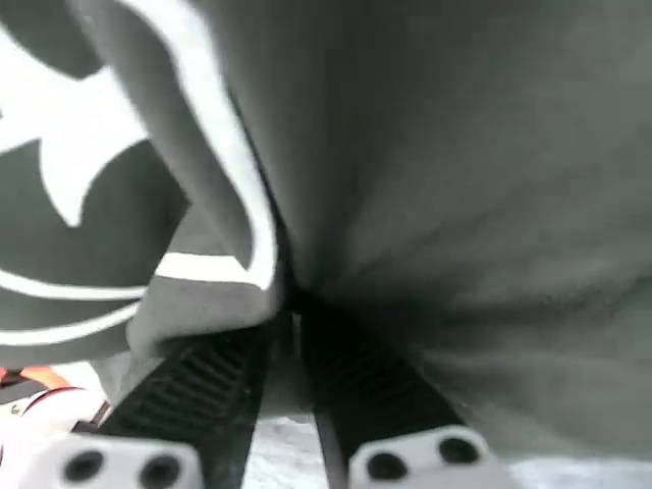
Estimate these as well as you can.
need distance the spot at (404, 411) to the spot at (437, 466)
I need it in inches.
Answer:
0.6
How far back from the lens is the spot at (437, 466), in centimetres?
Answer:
7.3
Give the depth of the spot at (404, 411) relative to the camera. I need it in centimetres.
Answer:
8.8
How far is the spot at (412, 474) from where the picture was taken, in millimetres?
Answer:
72
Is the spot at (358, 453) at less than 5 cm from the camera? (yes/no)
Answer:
no
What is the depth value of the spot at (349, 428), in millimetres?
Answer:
84
